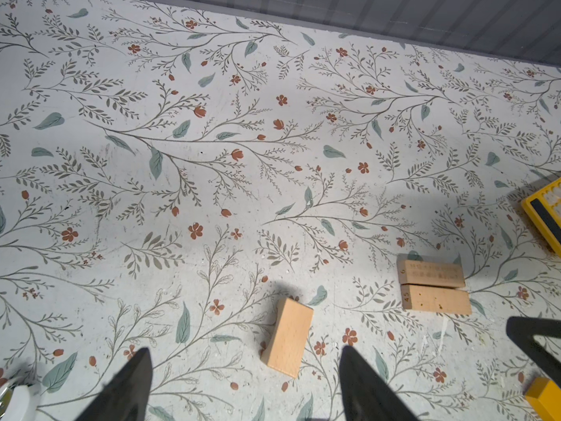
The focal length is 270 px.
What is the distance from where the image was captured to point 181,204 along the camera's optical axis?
0.292 metres

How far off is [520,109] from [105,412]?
0.662 metres

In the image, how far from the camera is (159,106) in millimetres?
324

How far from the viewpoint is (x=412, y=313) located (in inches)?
12.91

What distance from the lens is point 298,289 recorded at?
0.982 feet

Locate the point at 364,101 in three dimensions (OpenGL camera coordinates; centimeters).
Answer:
(12.2, 15.2, -42.0)

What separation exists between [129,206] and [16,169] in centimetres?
12.7

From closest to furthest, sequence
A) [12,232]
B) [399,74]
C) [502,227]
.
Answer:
1. [12,232]
2. [502,227]
3. [399,74]

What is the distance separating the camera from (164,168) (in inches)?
11.79

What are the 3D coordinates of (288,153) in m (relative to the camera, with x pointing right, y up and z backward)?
(0.009, 0.070, -0.354)

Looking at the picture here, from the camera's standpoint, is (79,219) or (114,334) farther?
(79,219)

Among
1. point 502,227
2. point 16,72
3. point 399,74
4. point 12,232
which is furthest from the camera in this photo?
point 399,74

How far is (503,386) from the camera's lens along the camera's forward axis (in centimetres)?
32.9

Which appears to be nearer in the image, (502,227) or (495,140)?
(502,227)

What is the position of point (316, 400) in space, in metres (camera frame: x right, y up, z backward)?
(0.034, -0.174, -0.269)

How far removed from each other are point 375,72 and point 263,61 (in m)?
0.183

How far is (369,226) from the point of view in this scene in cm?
35.0

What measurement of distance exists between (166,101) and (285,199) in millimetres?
194

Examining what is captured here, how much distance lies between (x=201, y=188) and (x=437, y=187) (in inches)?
12.68

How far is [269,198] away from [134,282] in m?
0.172

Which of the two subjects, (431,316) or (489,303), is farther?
(489,303)

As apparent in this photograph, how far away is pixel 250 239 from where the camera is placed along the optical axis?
30.2cm

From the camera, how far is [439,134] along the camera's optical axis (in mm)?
437
